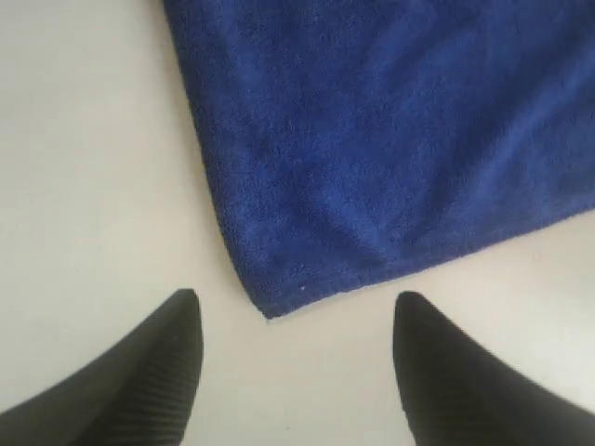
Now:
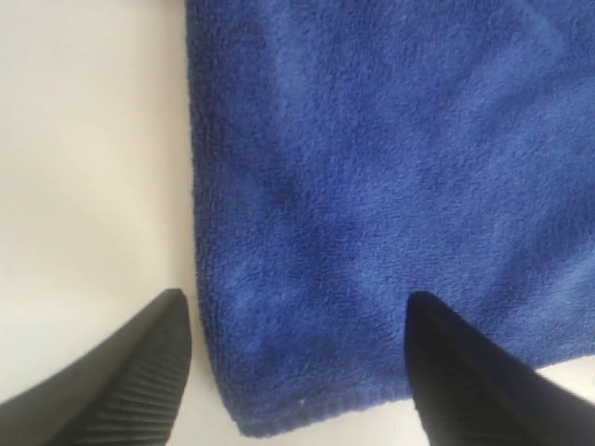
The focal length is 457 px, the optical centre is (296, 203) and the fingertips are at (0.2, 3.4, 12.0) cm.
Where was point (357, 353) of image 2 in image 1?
[336, 254]
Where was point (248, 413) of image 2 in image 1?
[267, 300]
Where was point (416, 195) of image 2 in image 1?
[355, 137]
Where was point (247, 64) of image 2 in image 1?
[219, 70]
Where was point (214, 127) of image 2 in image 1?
[207, 114]
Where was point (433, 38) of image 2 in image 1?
[340, 27]
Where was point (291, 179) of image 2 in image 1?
[265, 140]
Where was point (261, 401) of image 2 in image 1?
[275, 290]
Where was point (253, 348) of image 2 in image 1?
[263, 258]
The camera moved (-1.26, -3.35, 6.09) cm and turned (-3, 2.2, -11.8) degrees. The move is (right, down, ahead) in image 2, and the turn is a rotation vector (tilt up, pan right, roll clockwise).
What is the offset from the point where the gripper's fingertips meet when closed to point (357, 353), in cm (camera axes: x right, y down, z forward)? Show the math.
Match in image 1: (336, 254)
Lens distortion: small
Corrected for the turn = (336, 254) rotated by (3, -2.2, 11.8) degrees = (310, 235)
Disparity in y = 235 - 353 = -118 px
Pixels from centre = 235 - 203 = 32 px
Depth = (focal length · move down - pixels from centre · move ahead) / disparity = (457 · (-3.35) - 32 · 6.09) / (-118) = (-1530.95 - 194.88) / (-118) = -1725.83 / (-118) = 14.6 cm
Right of the camera = (x - centre x) · depth / focal length = (357 - 296) · 14.6 / 457 = 1.9 cm
Down from the camera = (y - centre y) · depth / focal length = (353 - 203) · 14.6 / 457 = 4.8 cm
Offset = (right, down, depth) - fingertips = (1.9, 4.8, 14.6) - (0.2, 3.4, 12.0) = (1.7, 1.4, 2.6) cm
Would the fingertips close on that exact spot? no
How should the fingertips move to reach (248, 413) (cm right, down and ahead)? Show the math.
Match in image 1: (267, 300)
Lens distortion: small
Corrected for the turn = (267, 300) rotated by (3, -2.2, 11.8) degrees = (233, 266)
Disparity in y = 266 - 413 = -147 px
Pixels from centre = 266 - 203 = 63 px
Depth = (focal length · move down - pixels from centre · move ahead) / disparity = (457 · (-3.35) - 63 · 6.09) / (-147) = (-1530.95 - 383.67) / (-147) = -1914.62 / (-147) = 13.0 cm
Right of the camera = (x - centre x) · depth / focal length = (248 - 296) · 13.0 / 457 = -1.4 cm
Down from the camera = (y - centre y) · depth / focal length = (413 - 203) · 13.0 / 457 = 6.0 cm
Offset = (right, down, depth) - fingertips = (-1.4, 6.0, 13.0) - (0.2, 3.4, 12.0) = (-1.6, 2.6, 1.0) cm
Would the fingertips close on that exact spot? no
